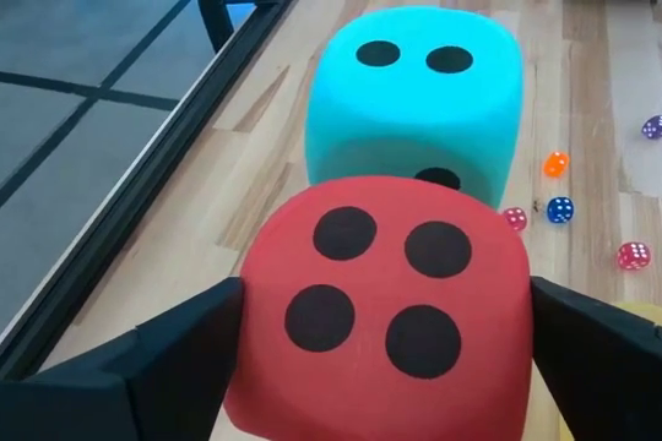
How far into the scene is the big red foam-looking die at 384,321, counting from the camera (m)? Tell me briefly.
0.089 meters from the camera.
